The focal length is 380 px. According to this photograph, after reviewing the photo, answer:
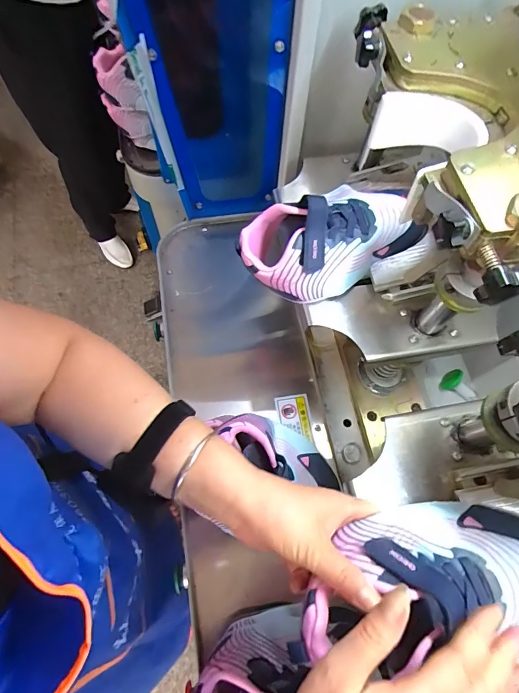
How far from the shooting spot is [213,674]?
0.378 m

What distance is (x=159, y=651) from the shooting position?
0.660m

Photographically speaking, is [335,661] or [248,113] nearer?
[335,661]

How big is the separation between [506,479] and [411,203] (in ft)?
0.879

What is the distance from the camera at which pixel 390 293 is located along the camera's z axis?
0.442m

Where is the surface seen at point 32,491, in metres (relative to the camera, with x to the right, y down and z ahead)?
(-0.153, 0.098, 0.258)

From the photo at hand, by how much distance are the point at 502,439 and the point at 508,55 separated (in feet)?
1.174

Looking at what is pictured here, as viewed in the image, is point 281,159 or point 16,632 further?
point 281,159

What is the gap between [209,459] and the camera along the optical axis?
313 millimetres

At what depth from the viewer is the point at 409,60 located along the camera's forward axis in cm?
35.7

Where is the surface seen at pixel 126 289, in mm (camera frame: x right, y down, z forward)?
(-562, -241, 1615)

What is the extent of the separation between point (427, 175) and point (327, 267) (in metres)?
0.134

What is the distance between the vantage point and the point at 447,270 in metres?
0.354

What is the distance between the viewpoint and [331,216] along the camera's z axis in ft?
1.386

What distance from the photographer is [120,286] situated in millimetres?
1618

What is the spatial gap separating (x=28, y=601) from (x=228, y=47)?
90.3cm

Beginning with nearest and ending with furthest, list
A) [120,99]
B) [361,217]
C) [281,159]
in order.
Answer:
[361,217] < [281,159] < [120,99]

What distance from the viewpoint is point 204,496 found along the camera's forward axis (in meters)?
0.314

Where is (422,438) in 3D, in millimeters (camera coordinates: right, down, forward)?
(166, 95, 393)

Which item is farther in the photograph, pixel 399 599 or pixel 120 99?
pixel 120 99

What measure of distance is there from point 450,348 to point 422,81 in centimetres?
27.2

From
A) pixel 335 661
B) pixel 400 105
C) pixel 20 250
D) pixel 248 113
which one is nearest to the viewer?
pixel 335 661

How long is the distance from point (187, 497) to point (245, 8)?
754mm
